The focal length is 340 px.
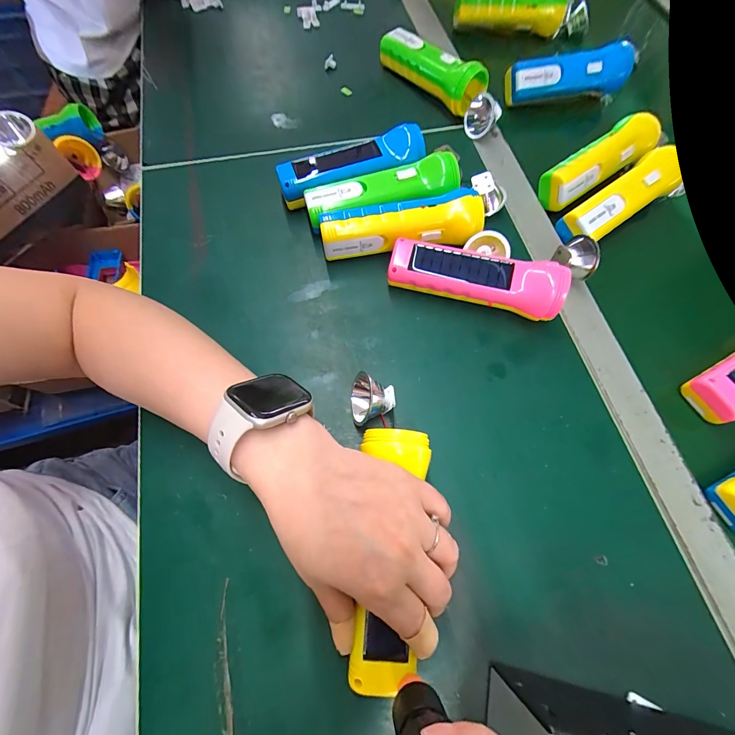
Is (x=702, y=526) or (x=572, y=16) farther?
(x=572, y=16)

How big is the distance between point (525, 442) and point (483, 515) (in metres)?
0.07

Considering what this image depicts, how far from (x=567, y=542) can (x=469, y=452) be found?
0.317 feet

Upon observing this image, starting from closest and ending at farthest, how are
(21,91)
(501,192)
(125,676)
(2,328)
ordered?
1. (2,328)
2. (125,676)
3. (501,192)
4. (21,91)

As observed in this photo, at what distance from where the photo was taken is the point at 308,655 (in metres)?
0.23

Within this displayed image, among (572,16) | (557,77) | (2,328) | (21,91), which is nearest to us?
(2,328)

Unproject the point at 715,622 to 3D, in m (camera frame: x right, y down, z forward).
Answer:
(0.247, 0.181, 0.245)

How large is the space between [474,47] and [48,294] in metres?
0.62

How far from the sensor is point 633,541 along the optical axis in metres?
0.26

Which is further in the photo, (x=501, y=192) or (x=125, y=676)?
(x=501, y=192)

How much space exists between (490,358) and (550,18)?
0.52 meters

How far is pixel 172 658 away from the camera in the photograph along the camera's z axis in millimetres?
229

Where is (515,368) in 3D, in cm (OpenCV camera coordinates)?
(13.6, 0.1, 31.6)

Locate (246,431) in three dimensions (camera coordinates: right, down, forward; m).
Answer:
(-0.067, 0.035, 0.191)

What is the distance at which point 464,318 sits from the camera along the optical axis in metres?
0.33

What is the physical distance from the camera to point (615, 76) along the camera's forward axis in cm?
41.8

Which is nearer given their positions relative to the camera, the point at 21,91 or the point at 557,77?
the point at 557,77

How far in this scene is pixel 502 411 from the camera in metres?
0.30

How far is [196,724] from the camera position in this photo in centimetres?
21.7

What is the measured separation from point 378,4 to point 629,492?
2.315 feet

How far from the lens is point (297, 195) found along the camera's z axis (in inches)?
14.45

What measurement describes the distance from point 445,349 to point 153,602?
0.972 feet

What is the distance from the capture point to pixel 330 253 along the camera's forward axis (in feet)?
1.12
